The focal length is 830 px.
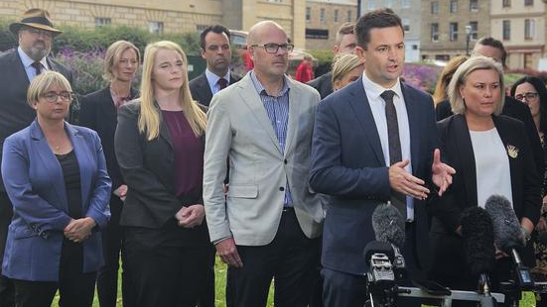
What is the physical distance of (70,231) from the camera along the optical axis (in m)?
5.83

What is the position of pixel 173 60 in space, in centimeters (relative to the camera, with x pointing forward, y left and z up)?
(620, 75, 69)

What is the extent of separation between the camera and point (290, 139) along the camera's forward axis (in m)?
5.52

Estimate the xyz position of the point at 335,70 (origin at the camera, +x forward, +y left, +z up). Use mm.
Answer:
(7137, -529, 713)

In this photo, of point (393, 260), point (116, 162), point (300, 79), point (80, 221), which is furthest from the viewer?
point (300, 79)

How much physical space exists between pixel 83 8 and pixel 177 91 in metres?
47.1

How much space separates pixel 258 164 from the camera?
17.9ft

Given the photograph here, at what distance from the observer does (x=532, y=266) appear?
5.62m

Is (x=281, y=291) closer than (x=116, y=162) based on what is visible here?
Yes

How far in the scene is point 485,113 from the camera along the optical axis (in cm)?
545

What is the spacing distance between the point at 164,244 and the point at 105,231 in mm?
1507

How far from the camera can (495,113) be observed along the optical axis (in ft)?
18.3

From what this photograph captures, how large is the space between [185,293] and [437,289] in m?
2.52

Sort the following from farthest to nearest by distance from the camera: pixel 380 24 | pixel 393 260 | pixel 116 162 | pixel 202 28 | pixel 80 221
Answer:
pixel 202 28
pixel 116 162
pixel 80 221
pixel 380 24
pixel 393 260

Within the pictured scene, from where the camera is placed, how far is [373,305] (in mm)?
3793

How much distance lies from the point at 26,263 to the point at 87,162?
85cm

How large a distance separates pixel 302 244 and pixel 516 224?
5.34 ft

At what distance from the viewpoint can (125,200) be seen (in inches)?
242

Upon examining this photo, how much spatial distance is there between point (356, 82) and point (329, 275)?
116 cm

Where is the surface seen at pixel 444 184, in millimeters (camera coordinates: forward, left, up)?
(4568, -940, -172)

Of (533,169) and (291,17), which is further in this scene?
(291,17)

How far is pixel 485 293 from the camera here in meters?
3.97

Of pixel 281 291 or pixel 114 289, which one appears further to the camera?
pixel 114 289
